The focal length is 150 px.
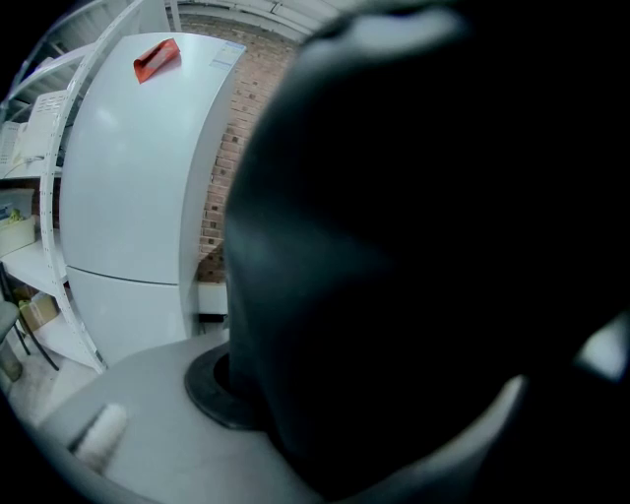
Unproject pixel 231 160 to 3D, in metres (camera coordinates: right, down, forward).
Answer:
(-0.532, -0.584, 0.812)

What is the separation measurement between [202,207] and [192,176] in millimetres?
392

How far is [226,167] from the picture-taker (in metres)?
0.811

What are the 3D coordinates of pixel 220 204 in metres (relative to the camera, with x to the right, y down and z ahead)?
(-0.610, -0.305, 0.867)

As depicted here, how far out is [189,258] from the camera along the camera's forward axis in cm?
53.8

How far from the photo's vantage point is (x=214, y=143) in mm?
527

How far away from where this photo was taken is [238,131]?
0.762 metres

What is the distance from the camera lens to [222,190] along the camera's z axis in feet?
2.772

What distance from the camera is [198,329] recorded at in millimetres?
817

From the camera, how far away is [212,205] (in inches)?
33.02

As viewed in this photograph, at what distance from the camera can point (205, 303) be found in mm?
976

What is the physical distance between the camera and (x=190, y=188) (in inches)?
14.83

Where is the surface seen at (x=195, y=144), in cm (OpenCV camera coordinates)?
(-32.8, -29.6, 29.4)
